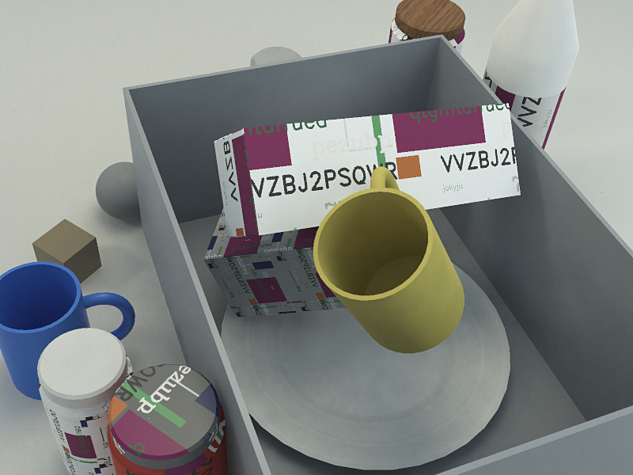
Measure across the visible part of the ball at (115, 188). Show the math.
Actual span ≈ 5.2 cm
Edge pixels: (112, 165), (120, 219)
Apparent span = √((120 − 112)² + (219 − 165)²) = 55 px
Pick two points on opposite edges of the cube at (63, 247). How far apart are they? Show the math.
Actual span ≈ 5.8 cm
Edge pixels: (43, 235), (98, 268)
Apparent span = √((98 − 43)² + (268 − 235)²) = 64 px
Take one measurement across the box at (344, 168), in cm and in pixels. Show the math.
Actual span ≈ 23.4 cm
Edge pixels: (221, 186), (514, 144)
Apparent span = √((514 − 221)² + (186 − 144)²) = 296 px
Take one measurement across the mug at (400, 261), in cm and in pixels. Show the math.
Actual span ≈ 7.3 cm
Edge pixels: (347, 308), (436, 231)
Apparent span = √((436 − 347)² + (308 − 231)²) = 118 px
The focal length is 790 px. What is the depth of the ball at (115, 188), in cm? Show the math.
Distance from the camera = focal length × actual span / apparent span = 790 × 5.2 / 55 = 74.7 cm
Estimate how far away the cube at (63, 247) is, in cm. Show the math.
Distance from the camera = focal length × actual span / apparent span = 790 × 5.8 / 64 = 71.6 cm
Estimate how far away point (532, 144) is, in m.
0.636
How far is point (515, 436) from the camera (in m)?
0.638
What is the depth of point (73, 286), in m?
0.624
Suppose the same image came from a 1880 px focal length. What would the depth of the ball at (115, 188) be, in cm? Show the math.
Distance from the camera = focal length × actual span / apparent span = 1880 × 5.2 / 55 = 177.7 cm
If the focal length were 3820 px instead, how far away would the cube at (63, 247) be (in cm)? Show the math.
Distance from the camera = focal length × actual span / apparent span = 3820 × 5.8 / 64 = 346.2 cm
